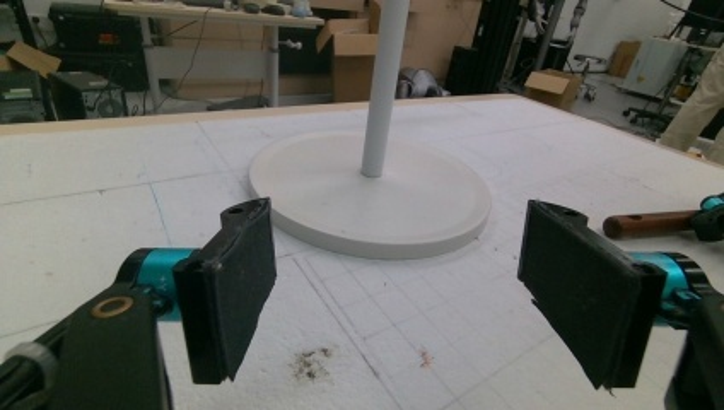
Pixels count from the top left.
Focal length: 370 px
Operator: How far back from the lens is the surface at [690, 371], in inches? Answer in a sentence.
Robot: Measured from the camera, the surface at [690, 371] is 2.6 inches away.
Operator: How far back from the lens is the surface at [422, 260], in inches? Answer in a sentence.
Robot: Measured from the camera, the surface at [422, 260] is 10.0 inches away.
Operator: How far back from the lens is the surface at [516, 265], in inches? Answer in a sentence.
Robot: Measured from the camera, the surface at [516, 265] is 10.3 inches away.
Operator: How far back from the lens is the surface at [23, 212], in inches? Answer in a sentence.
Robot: Measured from the camera, the surface at [23, 212] is 9.8 inches away.
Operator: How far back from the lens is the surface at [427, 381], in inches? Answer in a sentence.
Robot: Measured from the camera, the surface at [427, 381] is 6.9 inches away.
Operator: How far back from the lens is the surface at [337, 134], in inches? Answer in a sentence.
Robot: Measured from the camera, the surface at [337, 134] is 16.0 inches away.
